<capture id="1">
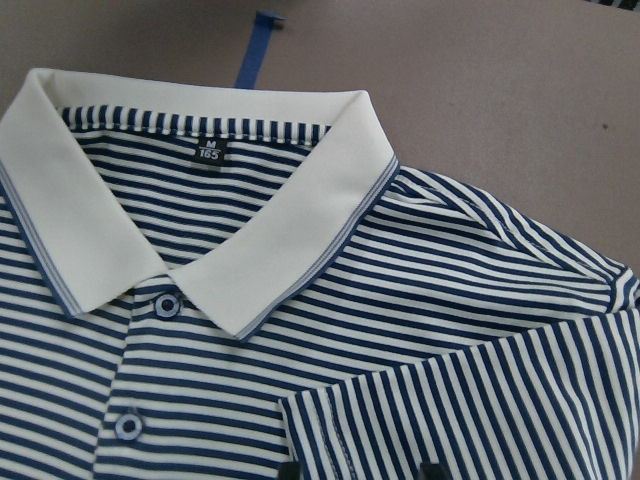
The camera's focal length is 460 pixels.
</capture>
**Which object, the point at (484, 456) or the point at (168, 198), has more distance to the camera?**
the point at (168, 198)

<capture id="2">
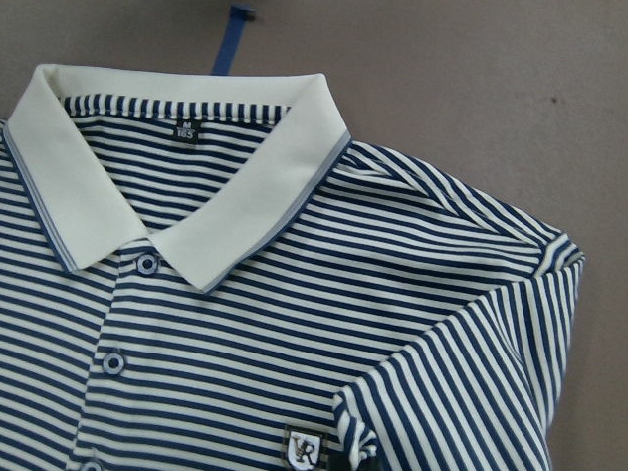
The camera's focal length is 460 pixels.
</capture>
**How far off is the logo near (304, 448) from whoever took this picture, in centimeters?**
20.8 cm

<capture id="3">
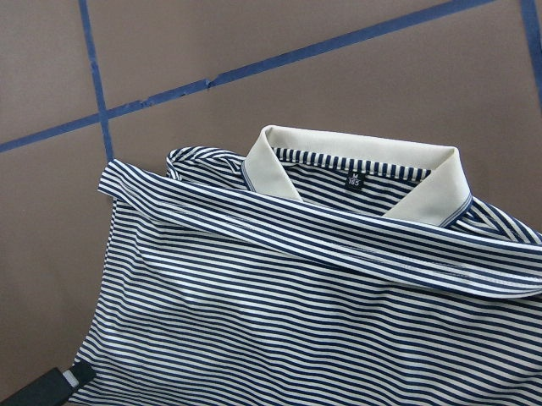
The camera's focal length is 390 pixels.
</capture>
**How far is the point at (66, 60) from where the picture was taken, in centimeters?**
42.2 cm

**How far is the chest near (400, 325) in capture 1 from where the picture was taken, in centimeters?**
20.8 cm

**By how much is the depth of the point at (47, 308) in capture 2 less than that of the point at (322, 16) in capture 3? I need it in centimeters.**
10.2 cm

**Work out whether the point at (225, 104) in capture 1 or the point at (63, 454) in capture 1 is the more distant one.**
the point at (225, 104) in capture 1

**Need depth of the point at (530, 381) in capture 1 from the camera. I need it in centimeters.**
19.6 cm

